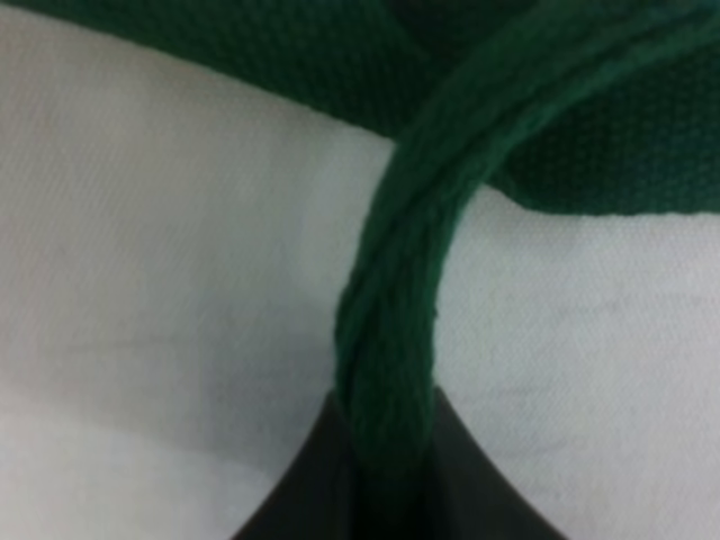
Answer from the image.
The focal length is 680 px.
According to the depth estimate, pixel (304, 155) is 113 mm from the camera.
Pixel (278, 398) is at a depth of 126 mm.
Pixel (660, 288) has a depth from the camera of 124 mm.
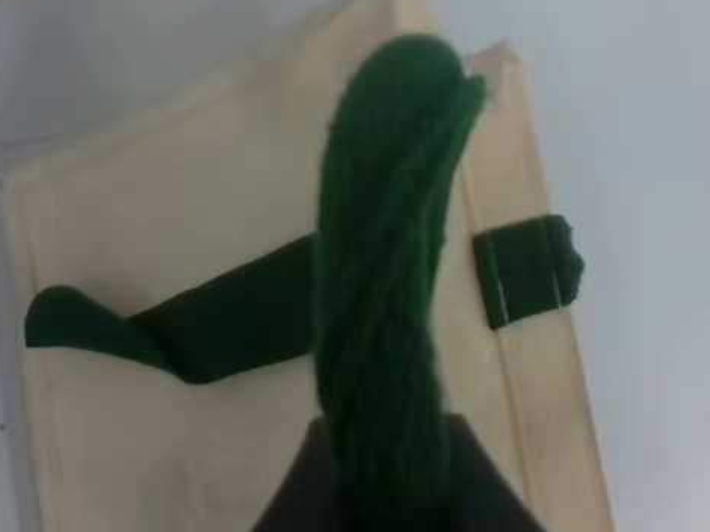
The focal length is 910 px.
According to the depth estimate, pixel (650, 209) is 433 mm from the camera.
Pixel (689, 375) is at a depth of 421 mm.
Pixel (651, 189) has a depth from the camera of 435 mm.
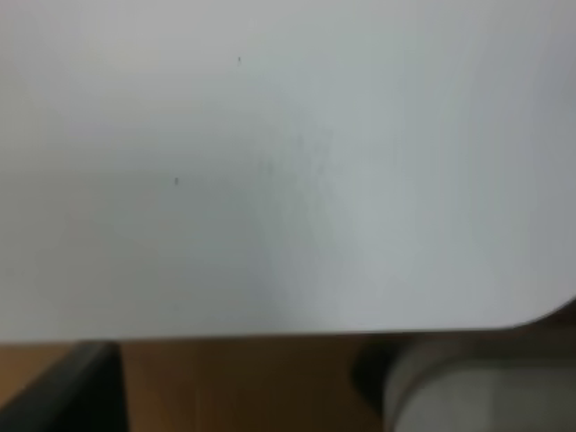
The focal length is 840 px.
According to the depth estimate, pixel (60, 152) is 314 mm from the camera.
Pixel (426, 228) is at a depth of 310 mm.
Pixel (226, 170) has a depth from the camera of 311 mm.
